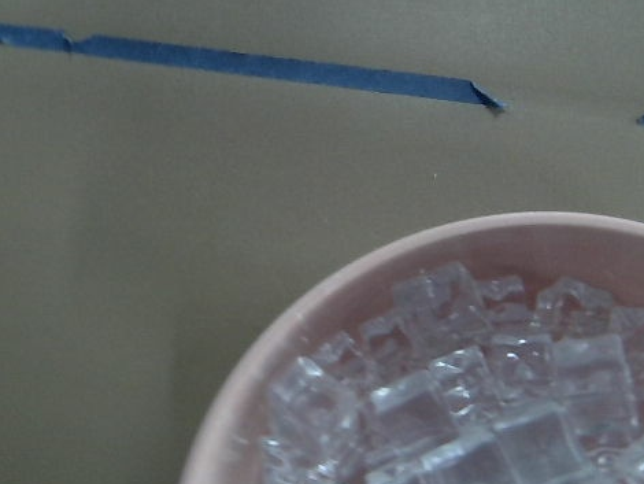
Q: Please tell me the depth of the point at (496, 66) as seen from the camera. Answer in cm. Tell me briefly.
A: The point at (496, 66) has a depth from the camera of 28.0 cm.
Q: Does the camera see the point at (522, 70) from a shorter distance than the point at (372, 469)?
A: nope
Q: Range to the point at (182, 353)? Answer in cm. Tell me briefly.
A: The estimated depth of the point at (182, 353) from the camera is 27.1 cm.
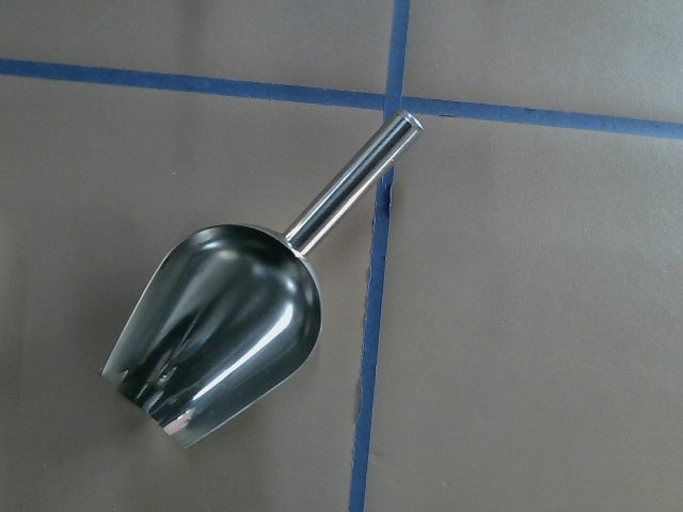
Q: Please tell me the depth of the point at (664, 96) as seen from the camera. Answer in cm. Tell me briefly.
A: The point at (664, 96) has a depth from the camera of 31.9 cm.
Q: Range to the point at (98, 82)? Answer in cm. Tell me briefly.
A: The estimated depth of the point at (98, 82) from the camera is 30.7 cm.
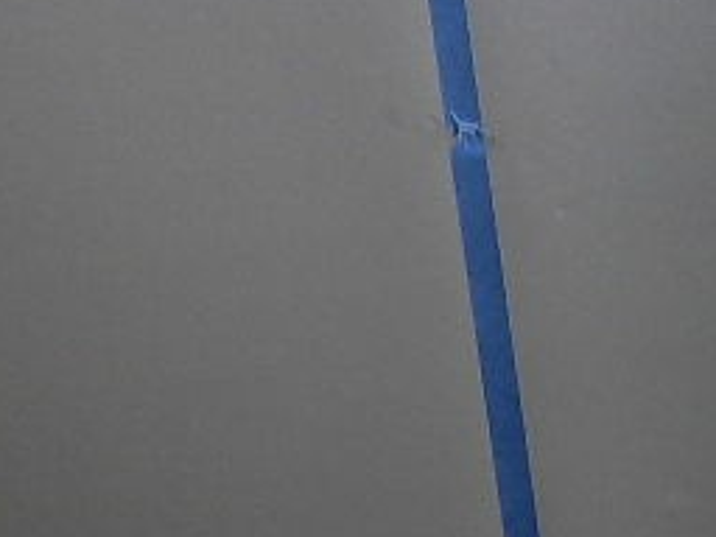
Q: Please tell me the depth of the point at (23, 222) as seen from the camera. Answer in cm. Tell me briefly.
A: The point at (23, 222) has a depth from the camera of 36.4 cm.
Q: Range to the point at (37, 348)? Answer in cm. Tell me briefly.
A: The estimated depth of the point at (37, 348) from the camera is 36.8 cm.
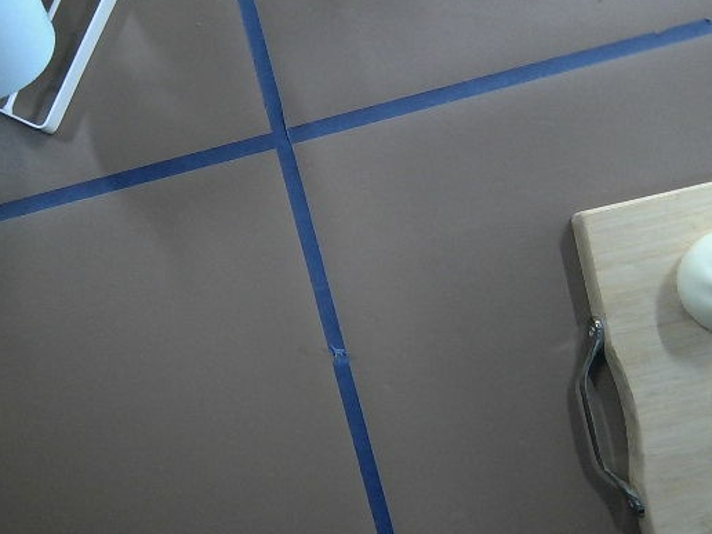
Q: Please tell me the depth of the point at (153, 322) as seen from the camera. Answer in cm. Tell me briefly.
A: The point at (153, 322) has a depth from the camera of 38.3 cm.
Q: Range to the point at (10, 244)? Answer in cm. Tell me briefly.
A: The estimated depth of the point at (10, 244) from the camera is 38.2 cm.
